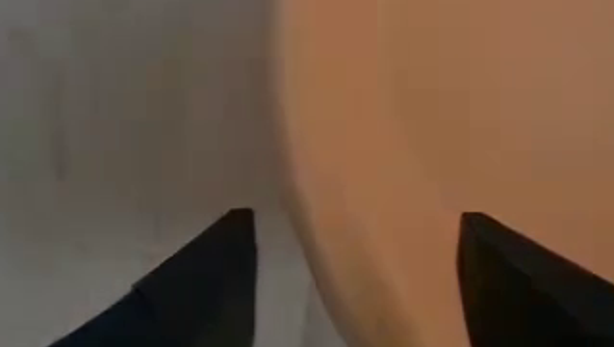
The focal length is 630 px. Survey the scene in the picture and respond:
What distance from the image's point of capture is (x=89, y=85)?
13.6 centimetres

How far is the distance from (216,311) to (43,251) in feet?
0.266

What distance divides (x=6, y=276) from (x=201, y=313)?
3.53 inches

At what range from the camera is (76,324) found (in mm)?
146

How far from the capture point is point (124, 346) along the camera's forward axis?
0.208 ft

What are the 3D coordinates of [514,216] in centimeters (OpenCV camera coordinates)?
(4.9, 1.0, 15.1)

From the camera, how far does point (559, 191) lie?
0.153 metres

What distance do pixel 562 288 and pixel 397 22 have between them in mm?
77

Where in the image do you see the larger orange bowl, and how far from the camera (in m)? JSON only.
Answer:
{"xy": [574, 70], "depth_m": 0.150}

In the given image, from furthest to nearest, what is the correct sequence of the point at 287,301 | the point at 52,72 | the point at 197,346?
the point at 287,301 → the point at 52,72 → the point at 197,346

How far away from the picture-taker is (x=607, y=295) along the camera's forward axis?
75 millimetres

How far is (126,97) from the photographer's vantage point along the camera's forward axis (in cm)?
13.8

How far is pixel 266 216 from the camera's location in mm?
149

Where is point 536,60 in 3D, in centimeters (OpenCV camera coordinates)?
(5.4, -2.7, 14.7)

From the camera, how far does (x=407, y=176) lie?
141 millimetres

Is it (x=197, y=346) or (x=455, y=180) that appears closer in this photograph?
(x=197, y=346)

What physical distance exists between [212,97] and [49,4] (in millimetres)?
40
